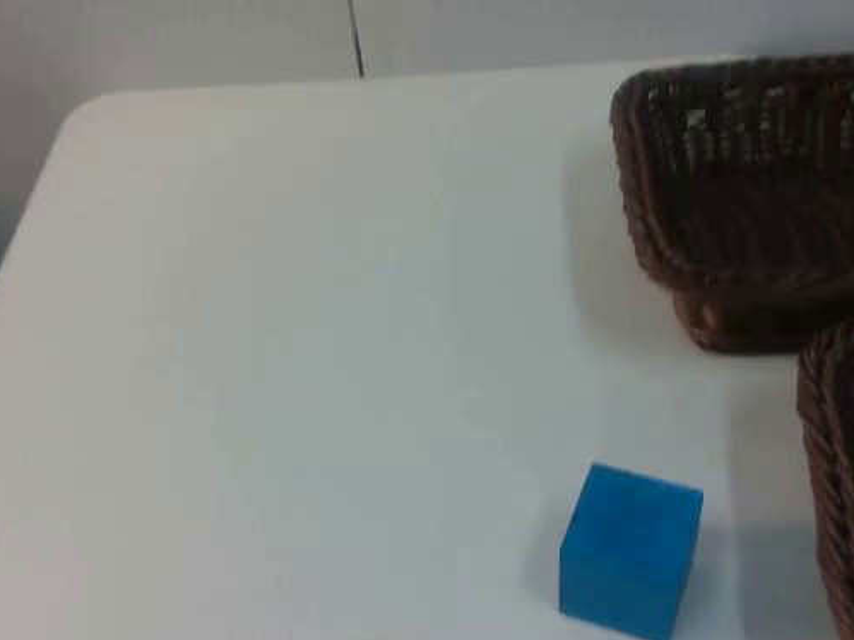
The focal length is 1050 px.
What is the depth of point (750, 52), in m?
0.743
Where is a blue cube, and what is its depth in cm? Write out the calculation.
Location: (630, 551)
Edge pixels: (605, 628), (648, 476)
Span in pixels = √((648 − 605)² + (628 − 476)²) = 158 px
Actual span ≈ 6.7 cm
Depth = focal length × actual span / span in pixels = 1050 × 6.7 / 158 = 44.5 cm
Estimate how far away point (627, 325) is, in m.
0.574
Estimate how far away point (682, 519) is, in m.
0.429
